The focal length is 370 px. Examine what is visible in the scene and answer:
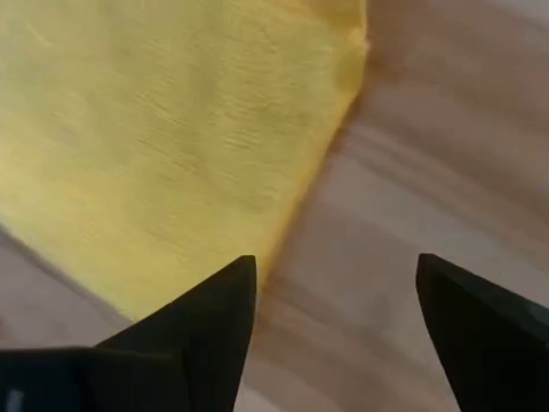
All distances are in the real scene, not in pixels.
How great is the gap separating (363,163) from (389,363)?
2.92 inches

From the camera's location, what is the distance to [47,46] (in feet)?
0.584

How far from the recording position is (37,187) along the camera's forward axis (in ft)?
0.634

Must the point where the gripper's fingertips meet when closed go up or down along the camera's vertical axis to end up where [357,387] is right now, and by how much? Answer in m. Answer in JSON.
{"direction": "down", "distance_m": 0.051}

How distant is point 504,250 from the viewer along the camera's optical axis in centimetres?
11.3

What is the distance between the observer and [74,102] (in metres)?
0.176

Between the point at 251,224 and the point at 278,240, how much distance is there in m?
0.013

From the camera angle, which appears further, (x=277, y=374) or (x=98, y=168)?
(x=98, y=168)

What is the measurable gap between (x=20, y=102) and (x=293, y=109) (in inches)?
5.60

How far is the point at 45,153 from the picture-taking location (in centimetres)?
18.8

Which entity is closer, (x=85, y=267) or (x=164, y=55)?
(x=164, y=55)

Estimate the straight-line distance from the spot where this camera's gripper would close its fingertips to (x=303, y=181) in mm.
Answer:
41

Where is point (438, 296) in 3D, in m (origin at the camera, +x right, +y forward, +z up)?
(0.040, 0.087, -0.022)

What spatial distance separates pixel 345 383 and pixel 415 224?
6.8 centimetres

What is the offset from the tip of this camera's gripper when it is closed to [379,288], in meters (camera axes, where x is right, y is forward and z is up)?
(0.018, 0.023, -0.011)

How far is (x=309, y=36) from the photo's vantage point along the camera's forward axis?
0.422ft

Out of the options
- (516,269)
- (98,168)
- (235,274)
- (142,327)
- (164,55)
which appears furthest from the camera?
(98,168)

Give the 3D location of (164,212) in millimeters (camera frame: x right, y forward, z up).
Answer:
(-47, 164, -3)

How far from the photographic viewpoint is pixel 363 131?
0.412ft

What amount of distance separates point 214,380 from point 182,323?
0.015 meters

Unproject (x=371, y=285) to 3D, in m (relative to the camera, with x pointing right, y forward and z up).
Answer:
(0.035, 0.132, -0.029)

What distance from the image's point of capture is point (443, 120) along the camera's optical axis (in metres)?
0.115

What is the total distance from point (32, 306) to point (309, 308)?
15.6cm

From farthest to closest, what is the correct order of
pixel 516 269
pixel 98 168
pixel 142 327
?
1. pixel 98 168
2. pixel 516 269
3. pixel 142 327

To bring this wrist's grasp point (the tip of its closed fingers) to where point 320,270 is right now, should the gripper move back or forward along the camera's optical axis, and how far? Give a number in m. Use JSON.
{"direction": "forward", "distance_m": 0.031}

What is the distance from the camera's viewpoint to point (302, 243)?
0.460ft
